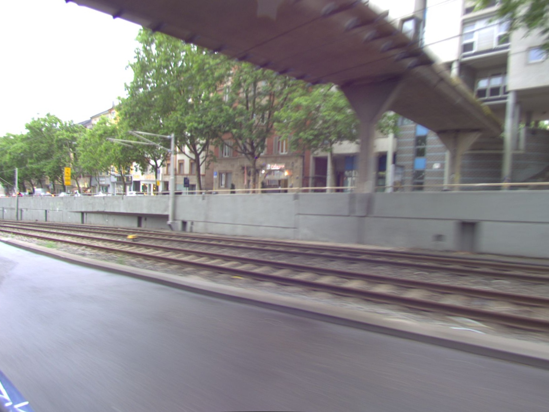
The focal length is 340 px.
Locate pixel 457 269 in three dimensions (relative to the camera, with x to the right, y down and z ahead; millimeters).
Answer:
(4131, 1390, 7878)

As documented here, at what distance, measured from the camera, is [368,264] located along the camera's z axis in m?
9.21

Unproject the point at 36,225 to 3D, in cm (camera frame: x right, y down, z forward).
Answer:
(-2801, 224, 3955)

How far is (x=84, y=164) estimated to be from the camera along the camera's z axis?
201 feet

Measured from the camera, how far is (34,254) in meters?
11.1

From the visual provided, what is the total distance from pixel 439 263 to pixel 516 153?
68.1 feet

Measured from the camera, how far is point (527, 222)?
9.86 metres

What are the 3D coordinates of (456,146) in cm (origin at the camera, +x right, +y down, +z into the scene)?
(1130, -359, 2157)

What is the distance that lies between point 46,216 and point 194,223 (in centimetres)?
2773

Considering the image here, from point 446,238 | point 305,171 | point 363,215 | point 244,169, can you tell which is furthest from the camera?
point 244,169

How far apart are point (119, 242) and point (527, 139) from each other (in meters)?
27.8

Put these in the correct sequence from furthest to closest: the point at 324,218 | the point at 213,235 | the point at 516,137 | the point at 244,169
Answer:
the point at 244,169 > the point at 516,137 > the point at 213,235 > the point at 324,218

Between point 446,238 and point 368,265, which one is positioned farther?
point 446,238

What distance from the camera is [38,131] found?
71.9m

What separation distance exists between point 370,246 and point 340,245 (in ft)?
3.73

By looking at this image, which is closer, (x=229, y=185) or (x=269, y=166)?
(x=269, y=166)

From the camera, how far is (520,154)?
25007 mm

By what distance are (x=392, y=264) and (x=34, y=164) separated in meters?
83.8

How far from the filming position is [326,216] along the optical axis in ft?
45.3

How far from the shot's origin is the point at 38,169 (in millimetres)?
77740

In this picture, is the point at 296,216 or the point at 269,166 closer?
the point at 296,216

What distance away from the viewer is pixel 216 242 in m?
15.4

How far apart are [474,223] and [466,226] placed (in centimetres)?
25
